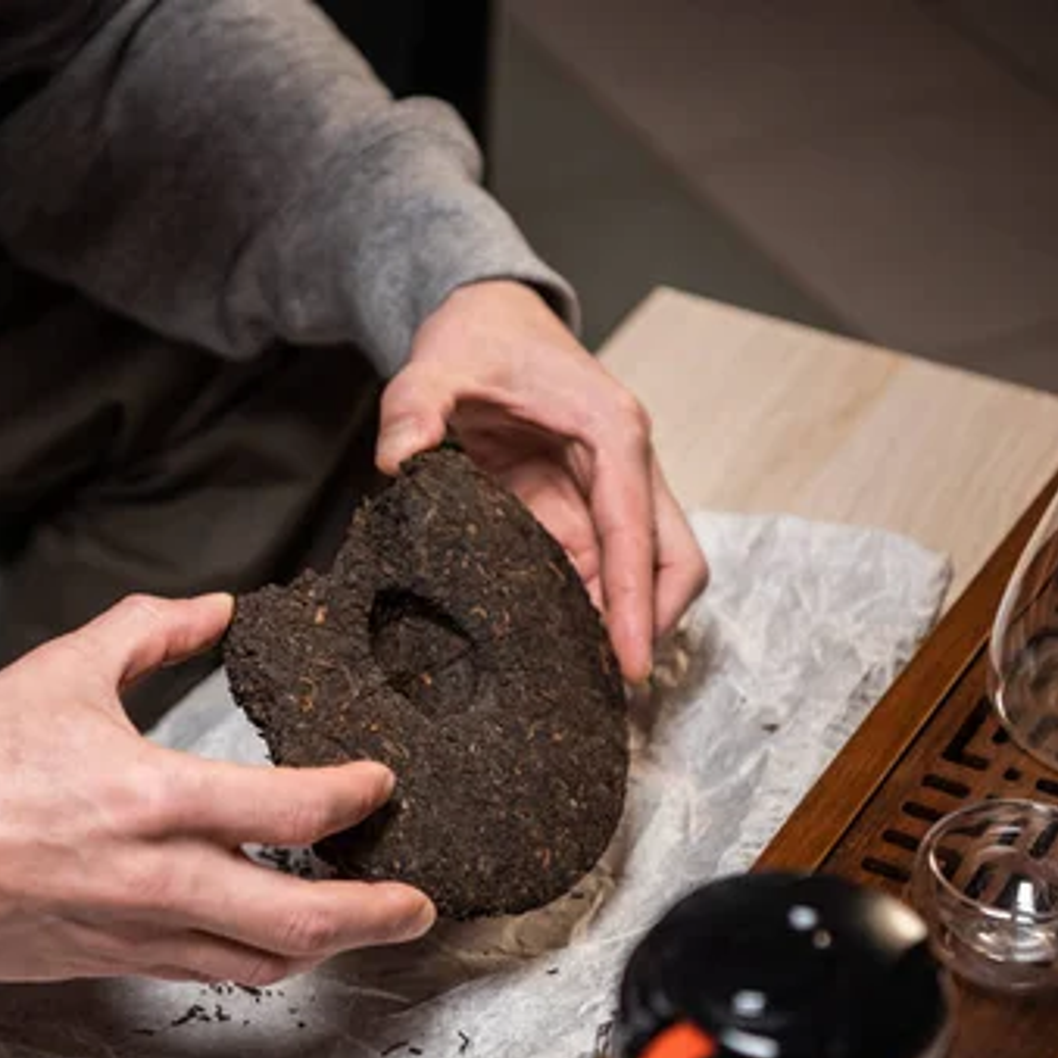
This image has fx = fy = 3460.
The pressed tea cake is roughly 0.156m across.
The estimated depth of the pressed tea cake from the camera is 1.264m.
Looking at the small glass cup and the black bottle cap, the camera sits closer to the black bottle cap.
